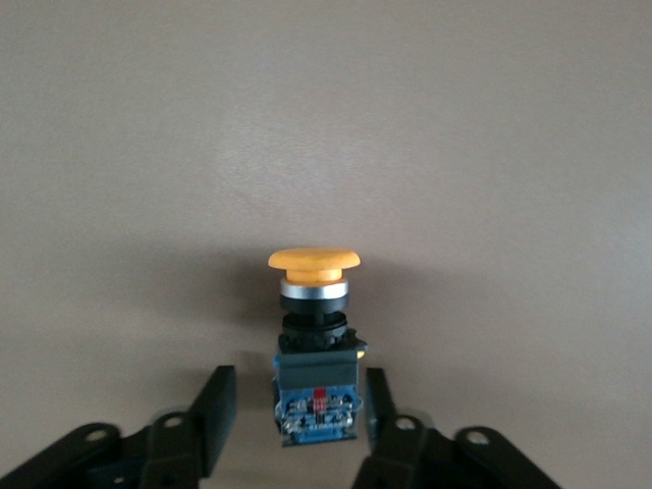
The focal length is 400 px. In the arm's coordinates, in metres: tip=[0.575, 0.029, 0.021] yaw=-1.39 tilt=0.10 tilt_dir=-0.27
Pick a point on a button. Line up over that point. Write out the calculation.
Button: at (314, 341)
Spot straight below the gripper: (302, 389)
Error right in the image: about 0.005 m
Error up in the image: about 0.020 m
Image right, in the arm's axes = (cos(yaw), sin(yaw)) = (cos(-1.39), sin(-1.39)) = (0.180, -0.984)
Image up, in the arm's axes = (-sin(yaw), cos(yaw)) = (0.984, 0.180)
Move = error right * image right + error up * image up = 0.005 * (0.180, -0.984) + 0.020 * (0.984, 0.180) = (0.021, -0.001) m
Target = tip + move = (0.575, 0.029) + (0.021, -0.001) = (0.596, 0.028) m
Length of the move = sqrt(0.021^2 + (-0.001)^2) = 0.021 m
Lined up already (within 0.02 m)? 0.021 >= 0.02, so no
